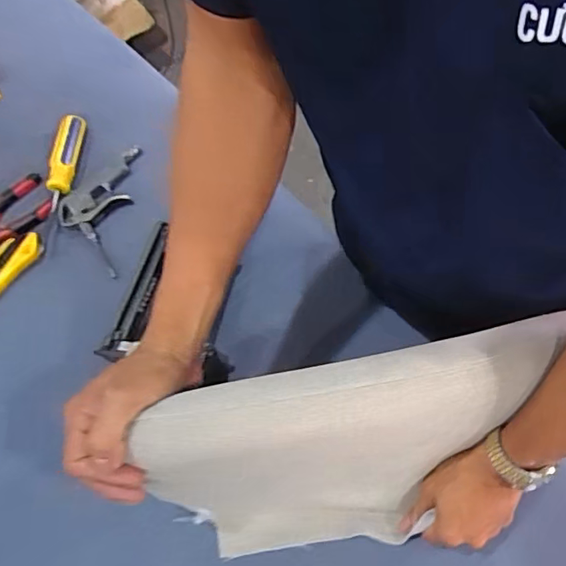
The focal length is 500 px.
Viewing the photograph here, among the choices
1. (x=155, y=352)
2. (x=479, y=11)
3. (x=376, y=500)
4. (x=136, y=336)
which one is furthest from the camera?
(x=136, y=336)

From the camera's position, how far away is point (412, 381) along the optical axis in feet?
1.08

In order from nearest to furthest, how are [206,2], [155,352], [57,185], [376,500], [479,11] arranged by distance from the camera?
[479,11] → [206,2] → [155,352] → [376,500] → [57,185]

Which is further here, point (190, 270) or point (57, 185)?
point (57, 185)

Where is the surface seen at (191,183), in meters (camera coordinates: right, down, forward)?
(-0.061, -0.070, 0.405)

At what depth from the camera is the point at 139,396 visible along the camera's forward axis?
376 mm

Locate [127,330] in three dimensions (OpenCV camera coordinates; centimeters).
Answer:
(-16.5, 6.0, 60.3)

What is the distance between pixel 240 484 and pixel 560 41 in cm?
36.7

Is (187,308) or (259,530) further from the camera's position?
(259,530)

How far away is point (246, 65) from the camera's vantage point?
389 mm

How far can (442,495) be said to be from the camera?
412 millimetres

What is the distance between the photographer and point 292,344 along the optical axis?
0.58m

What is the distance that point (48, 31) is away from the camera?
89.9 centimetres

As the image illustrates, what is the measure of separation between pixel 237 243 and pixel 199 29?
0.477 ft

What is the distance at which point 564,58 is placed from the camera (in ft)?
0.55

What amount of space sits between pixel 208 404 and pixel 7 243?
43.9 centimetres

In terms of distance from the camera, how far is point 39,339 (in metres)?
0.66

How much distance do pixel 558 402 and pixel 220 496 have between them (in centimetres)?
28.8

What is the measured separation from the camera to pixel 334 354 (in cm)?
56.5

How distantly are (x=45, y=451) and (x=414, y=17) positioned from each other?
0.59m

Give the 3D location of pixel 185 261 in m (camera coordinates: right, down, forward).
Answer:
(-0.069, -0.012, 0.411)

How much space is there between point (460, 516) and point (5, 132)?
2.592 ft

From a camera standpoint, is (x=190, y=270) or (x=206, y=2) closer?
(x=206, y=2)
